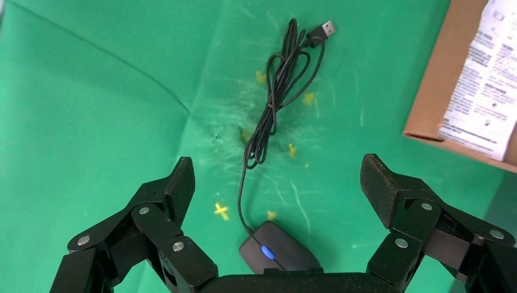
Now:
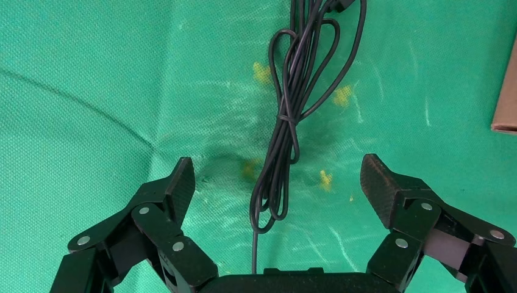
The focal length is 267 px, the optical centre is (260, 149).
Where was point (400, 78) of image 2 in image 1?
[346, 93]
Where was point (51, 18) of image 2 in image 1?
[146, 29]
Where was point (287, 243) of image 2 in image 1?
[262, 187]
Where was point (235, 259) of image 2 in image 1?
[227, 192]
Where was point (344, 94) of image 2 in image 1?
[310, 97]
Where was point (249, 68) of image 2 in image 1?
[254, 73]
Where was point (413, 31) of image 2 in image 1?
[357, 65]
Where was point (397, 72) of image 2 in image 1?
[345, 89]
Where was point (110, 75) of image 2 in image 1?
[172, 66]
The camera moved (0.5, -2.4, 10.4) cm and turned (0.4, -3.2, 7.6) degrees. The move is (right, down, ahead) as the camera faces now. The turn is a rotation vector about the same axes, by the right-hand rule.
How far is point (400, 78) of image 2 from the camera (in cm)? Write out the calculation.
Same point in image 1: (346, 93)
Lens distortion: small
Without the rotation = (346, 93) rotated by (-0.4, 3.2, -7.6) degrees = (354, 82)
Parallax in x = 354 - 400 = -46 px
Pixels from centre = 354 - 260 = 94 px
Depth = (focal length · move right - pixels from centre · move ahead) / parallax = (267 · 0.5 - 94 · 10.4) / (-46) = (133.5 - 977.6) / (-46) = -844.1 / (-46) = 18.4 cm
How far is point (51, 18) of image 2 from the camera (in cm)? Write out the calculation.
Same point in image 1: (146, 29)
Lens distortion: small
Without the rotation = (146, 29) rotated by (-0.4, 3.2, -7.6) degrees = (149, 49)
Parallax in x = 149 - 51 = 98 px
Pixels from centre = 149 - 260 = -111 px
Depth = (focal length · move right - pixels from centre · move ahead) / parallax = (267 · 0.5 - (-111) · 10.4) / 98 = (133.5 - (-1154.4)) / 98 = 1287.9 / 98 = 13.1 cm
